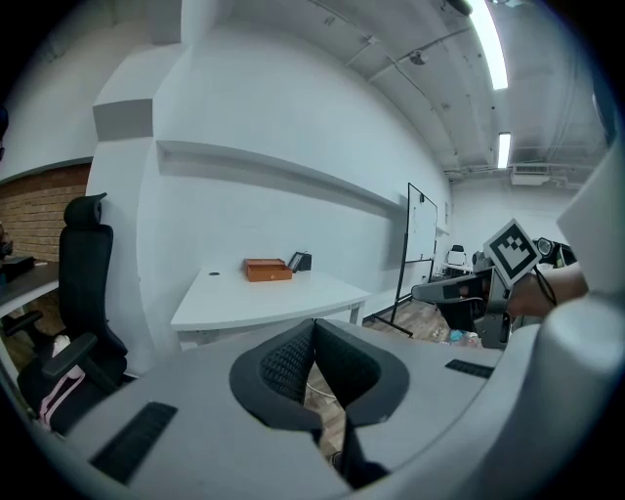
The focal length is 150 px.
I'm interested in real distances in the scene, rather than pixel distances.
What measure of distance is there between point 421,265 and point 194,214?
3.821 metres

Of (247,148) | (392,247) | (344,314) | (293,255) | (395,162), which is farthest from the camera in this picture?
(392,247)

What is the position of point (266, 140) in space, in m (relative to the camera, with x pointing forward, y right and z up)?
(0.827, -0.320, 0.736)

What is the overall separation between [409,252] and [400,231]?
0.531m

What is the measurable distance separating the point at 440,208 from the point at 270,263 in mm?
4249

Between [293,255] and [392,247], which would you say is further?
[392,247]

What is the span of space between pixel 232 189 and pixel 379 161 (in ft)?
5.119

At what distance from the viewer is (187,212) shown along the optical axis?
77.9 cm

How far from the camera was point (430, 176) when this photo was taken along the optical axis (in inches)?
98.08

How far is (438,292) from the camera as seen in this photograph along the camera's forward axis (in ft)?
0.571

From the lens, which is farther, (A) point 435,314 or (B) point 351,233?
(A) point 435,314

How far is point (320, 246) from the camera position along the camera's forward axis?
136.0 centimetres

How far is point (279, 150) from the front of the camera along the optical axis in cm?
88.6

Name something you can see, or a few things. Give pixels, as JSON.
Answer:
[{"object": "container", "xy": [268, 270]}]

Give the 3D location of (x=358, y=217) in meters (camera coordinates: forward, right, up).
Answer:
(1.586, 0.501, 0.366)

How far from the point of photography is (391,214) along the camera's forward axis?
6.351 ft

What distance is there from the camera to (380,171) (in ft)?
4.888

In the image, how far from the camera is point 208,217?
33.68 inches
